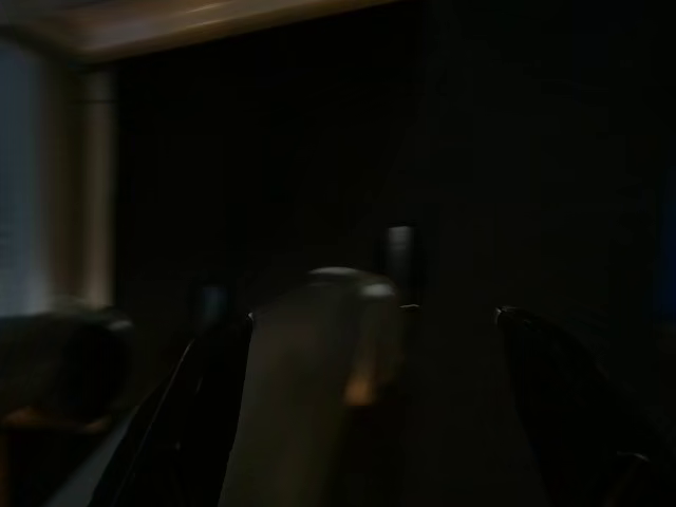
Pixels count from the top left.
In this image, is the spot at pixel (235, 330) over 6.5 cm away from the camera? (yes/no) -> Yes
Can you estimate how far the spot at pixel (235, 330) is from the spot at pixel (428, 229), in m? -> About 0.507 m
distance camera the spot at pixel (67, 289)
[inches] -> About 26.8 in
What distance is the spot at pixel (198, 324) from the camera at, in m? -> About 0.648 m
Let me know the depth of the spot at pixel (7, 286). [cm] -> About 60.5 cm
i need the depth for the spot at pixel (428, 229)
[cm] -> About 58.2 cm
